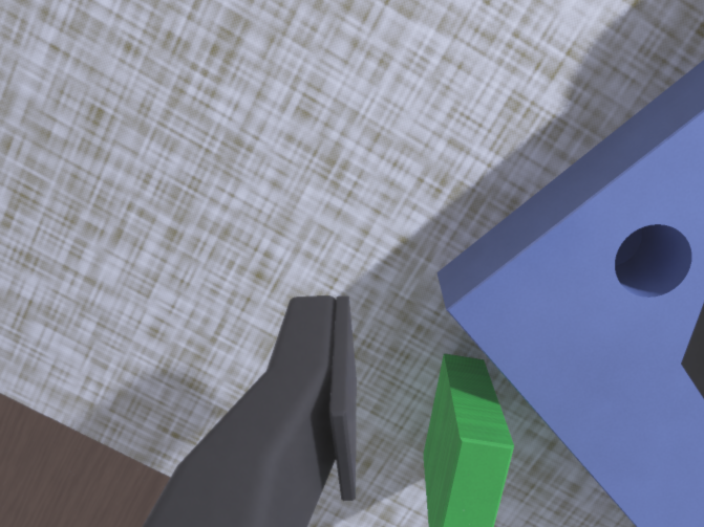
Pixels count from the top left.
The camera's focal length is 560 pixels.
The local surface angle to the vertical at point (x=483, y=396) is 0°.
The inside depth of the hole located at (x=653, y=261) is 1.4 inches.
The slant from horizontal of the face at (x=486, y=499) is 0°.
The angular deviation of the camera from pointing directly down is 16°.
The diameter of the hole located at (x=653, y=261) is 0.9 inches.
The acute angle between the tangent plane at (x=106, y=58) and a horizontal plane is 0°.
